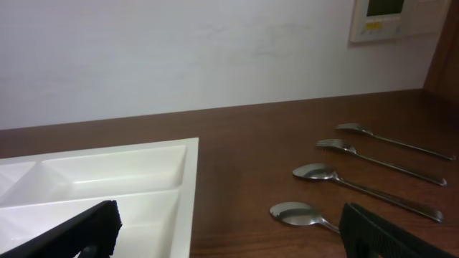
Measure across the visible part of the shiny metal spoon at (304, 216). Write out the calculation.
Real span: about 3.0 cm
Edge pixels: (303, 225), (307, 204)
Span in the image = sqrt((307 - 303)^2 + (225 - 204)^2) = 21 px
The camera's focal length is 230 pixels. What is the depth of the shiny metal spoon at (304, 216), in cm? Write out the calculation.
Distance from the camera = focal length * real span / span in the image = 230 * 3.0 / 21 = 32.9 cm
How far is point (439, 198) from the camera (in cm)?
31.1
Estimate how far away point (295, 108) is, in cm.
59.2
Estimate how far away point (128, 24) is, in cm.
53.0
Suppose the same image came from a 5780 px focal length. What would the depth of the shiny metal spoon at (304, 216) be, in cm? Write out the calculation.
Distance from the camera = focal length * real span / span in the image = 5780 * 3.0 / 21 = 825.7 cm
